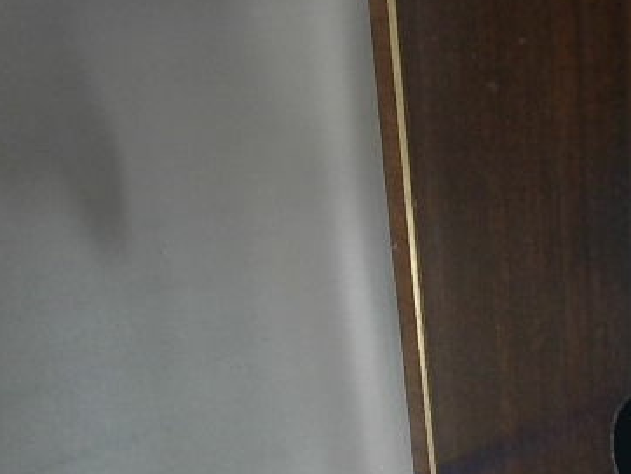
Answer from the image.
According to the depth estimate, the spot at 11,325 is 0.22 meters from the camera.
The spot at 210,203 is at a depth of 0.23 meters.
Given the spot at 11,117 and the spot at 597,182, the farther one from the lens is the spot at 11,117.
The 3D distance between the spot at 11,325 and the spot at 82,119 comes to 0.06 meters.
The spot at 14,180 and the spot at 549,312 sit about 0.14 meters from each other.
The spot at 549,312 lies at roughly 0.19 meters from the camera.
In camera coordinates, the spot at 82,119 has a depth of 0.22 meters.
